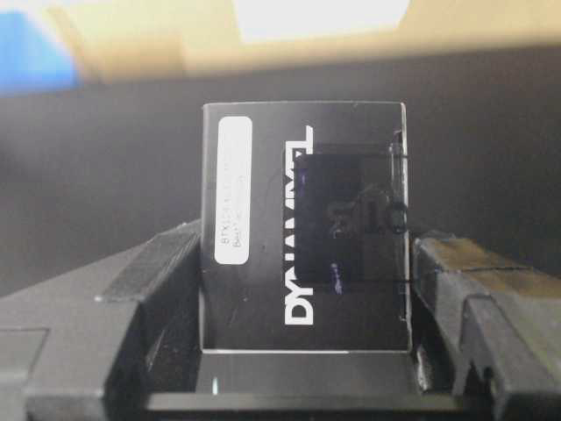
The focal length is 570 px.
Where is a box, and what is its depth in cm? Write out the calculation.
Location: (304, 243)
Edge pixels: (303, 101), (305, 351)
Apparent size = √((305 - 303)² + (351 - 101)²) = 250 px
True size ≈ 5.7 cm
Distance from the camera = focal length × true size / apparent size = 570 × 5.7 / 250 = 13.0 cm
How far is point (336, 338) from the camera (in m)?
0.126
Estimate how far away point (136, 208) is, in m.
0.274
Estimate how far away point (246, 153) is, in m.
0.133
